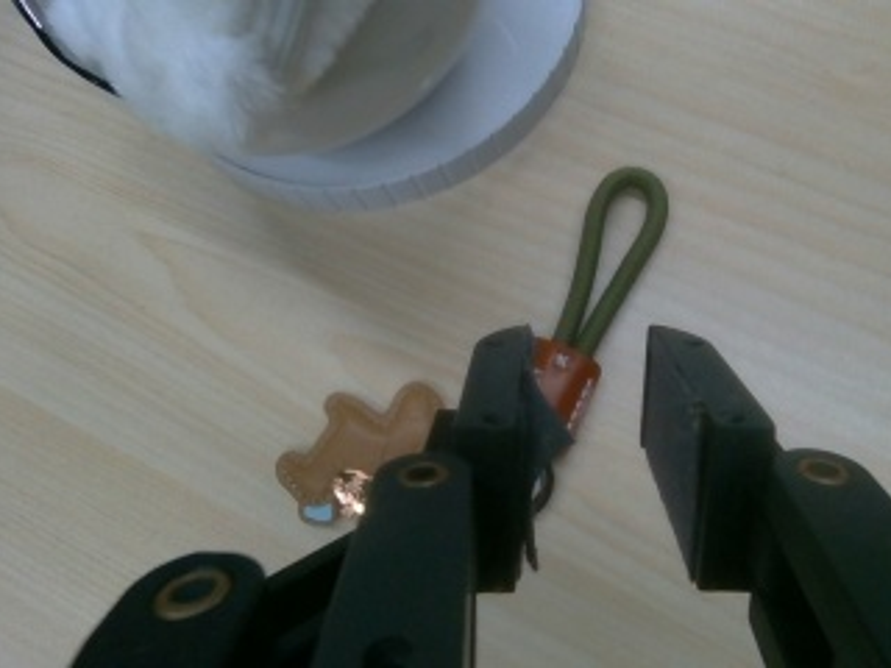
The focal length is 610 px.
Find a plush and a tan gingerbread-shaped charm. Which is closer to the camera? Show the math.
Plush: pixel (207, 62), depth ≈ 10.6 cm
Tan gingerbread-shaped charm: pixel (368, 438), depth ≈ 20.1 cm
Compare the depths: 10.6 < 20.1
Closer: plush
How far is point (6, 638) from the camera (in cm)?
20.3
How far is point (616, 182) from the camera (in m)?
0.210
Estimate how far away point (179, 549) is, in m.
0.203
